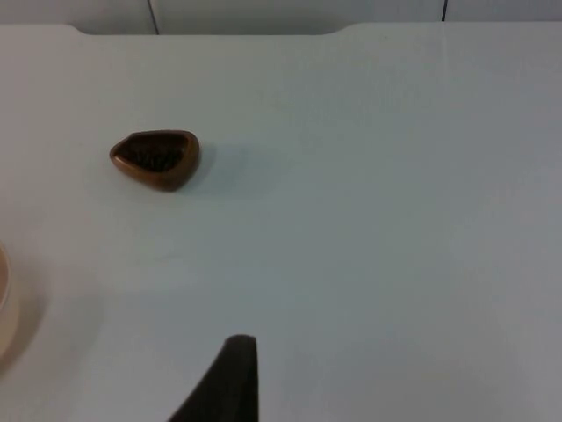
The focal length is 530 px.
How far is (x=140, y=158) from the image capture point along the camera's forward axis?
1.813ft

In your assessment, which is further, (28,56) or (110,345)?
(28,56)

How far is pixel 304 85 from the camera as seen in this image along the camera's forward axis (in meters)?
0.64

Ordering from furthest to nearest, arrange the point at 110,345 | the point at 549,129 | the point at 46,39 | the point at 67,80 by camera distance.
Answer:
the point at 46,39 → the point at 67,80 → the point at 549,129 → the point at 110,345

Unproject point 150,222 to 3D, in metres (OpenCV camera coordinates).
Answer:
(-0.125, -0.003, 0.519)

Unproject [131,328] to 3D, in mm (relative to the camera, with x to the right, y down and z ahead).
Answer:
(-123, 85, 446)

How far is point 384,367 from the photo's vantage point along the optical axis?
1.329ft

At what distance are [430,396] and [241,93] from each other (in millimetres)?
410

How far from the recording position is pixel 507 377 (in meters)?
0.39

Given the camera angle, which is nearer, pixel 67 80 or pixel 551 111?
pixel 551 111

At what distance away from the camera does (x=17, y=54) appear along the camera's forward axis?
0.74 metres

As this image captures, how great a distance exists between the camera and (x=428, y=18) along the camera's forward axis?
70.6 cm

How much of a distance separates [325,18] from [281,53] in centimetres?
8.6

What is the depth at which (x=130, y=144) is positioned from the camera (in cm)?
55.9

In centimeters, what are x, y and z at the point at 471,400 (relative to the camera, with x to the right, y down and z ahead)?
(13.6, 12.4, 38.3)

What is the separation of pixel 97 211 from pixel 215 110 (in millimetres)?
184

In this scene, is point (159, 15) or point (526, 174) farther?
point (159, 15)

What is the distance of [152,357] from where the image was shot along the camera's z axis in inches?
16.81

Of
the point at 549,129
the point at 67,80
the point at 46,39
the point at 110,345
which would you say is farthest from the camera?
the point at 46,39

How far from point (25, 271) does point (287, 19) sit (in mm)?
466

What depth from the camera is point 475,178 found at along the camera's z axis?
0.52 meters

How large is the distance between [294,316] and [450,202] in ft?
0.62

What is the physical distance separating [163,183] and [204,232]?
6.9 cm
